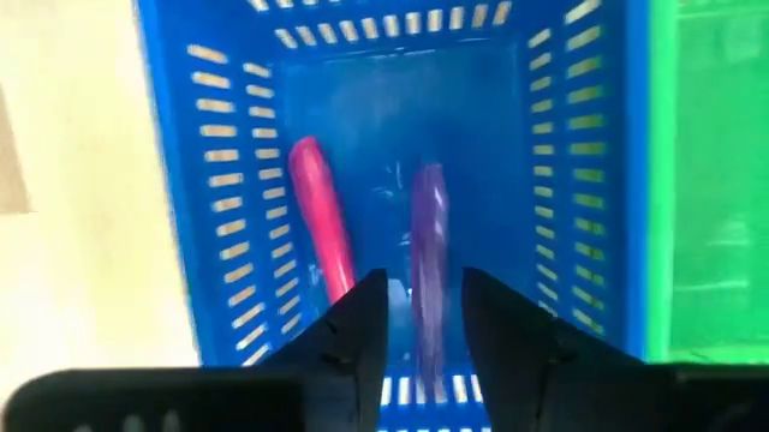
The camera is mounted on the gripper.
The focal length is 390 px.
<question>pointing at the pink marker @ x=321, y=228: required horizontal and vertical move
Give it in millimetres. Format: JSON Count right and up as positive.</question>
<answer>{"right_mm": -35, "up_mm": 2}</answer>
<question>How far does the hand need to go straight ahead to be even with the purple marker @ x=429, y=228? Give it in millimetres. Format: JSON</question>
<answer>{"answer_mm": 37}</answer>
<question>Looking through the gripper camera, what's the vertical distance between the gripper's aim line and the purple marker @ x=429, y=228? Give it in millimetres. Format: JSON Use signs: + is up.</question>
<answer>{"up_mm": 2}</answer>
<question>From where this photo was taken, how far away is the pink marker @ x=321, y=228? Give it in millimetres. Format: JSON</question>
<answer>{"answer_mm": 143}</answer>
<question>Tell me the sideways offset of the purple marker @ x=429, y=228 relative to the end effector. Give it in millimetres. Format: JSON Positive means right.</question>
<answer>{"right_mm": 4}</answer>
